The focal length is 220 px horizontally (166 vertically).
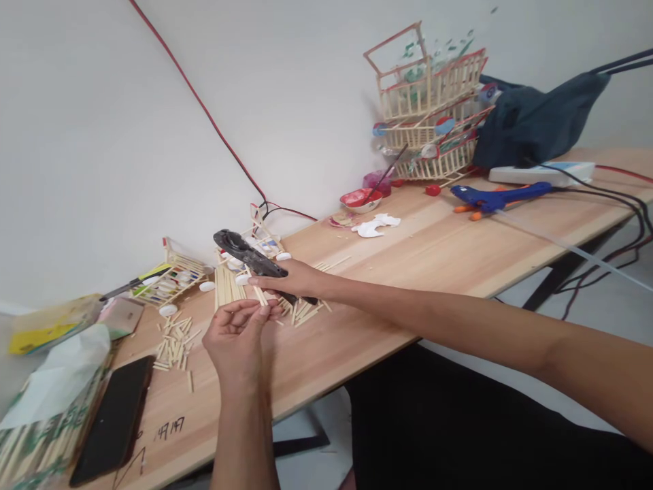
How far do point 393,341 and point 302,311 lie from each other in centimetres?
14.1

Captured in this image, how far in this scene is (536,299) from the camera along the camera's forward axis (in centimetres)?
66.1

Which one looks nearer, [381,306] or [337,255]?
[381,306]

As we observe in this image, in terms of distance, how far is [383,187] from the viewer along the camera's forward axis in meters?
0.552

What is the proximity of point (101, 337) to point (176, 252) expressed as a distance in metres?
0.246

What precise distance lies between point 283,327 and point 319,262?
0.169 meters

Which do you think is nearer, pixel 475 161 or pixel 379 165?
pixel 475 161

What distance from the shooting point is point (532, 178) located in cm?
41.6

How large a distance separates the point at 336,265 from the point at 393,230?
0.152m

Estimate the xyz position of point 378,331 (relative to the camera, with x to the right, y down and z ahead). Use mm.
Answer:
(69, 153, 297)

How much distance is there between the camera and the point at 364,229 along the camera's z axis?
460 millimetres

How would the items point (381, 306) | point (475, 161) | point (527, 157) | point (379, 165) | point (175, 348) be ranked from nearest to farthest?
point (381, 306) < point (175, 348) < point (527, 157) < point (475, 161) < point (379, 165)

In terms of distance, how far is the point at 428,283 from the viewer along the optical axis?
330 mm

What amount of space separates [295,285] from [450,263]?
0.242m

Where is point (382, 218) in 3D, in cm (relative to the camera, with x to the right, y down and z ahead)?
(11.6, -7.3, 47.1)

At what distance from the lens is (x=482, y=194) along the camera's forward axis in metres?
0.407

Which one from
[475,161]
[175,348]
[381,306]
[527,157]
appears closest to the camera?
[381,306]

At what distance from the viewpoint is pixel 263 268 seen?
0.942 feet

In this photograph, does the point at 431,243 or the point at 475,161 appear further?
the point at 475,161

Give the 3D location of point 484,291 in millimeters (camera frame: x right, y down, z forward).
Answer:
(204, 81, 304)

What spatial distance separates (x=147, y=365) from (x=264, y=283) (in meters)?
0.304

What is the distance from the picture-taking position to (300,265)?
297 mm

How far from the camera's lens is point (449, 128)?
0.378 metres
